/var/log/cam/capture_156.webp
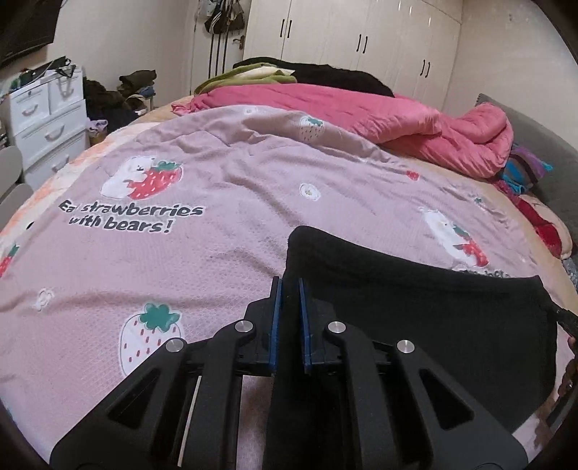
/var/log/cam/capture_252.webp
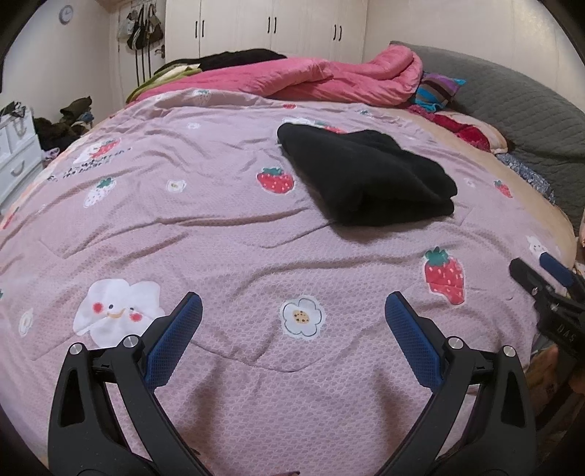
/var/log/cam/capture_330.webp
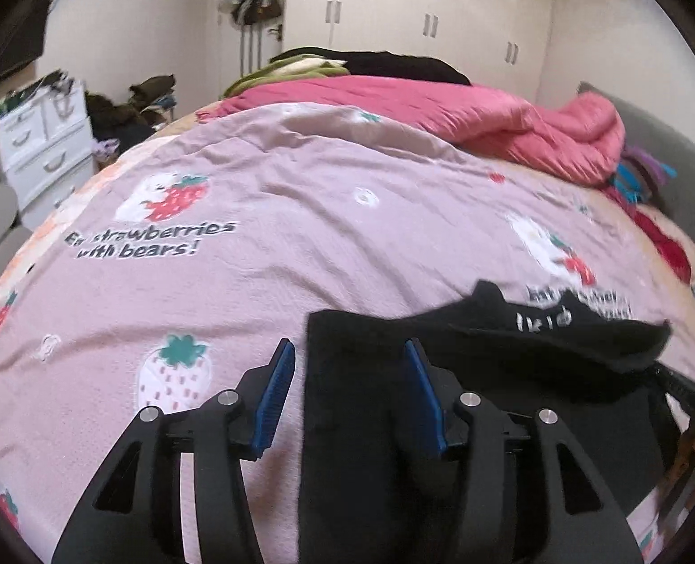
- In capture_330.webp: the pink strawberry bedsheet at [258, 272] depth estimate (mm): 227
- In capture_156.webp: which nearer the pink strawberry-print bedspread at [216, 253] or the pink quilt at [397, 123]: pink strawberry-print bedspread
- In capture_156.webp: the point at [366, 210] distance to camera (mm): 335
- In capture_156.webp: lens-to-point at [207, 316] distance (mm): 171
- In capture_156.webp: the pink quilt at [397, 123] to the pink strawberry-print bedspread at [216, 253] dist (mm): 659
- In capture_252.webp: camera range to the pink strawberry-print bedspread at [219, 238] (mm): 219
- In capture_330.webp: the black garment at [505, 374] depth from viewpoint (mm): 166
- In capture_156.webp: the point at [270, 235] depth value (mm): 250
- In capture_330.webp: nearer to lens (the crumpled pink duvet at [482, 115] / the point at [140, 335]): point at [140, 335]
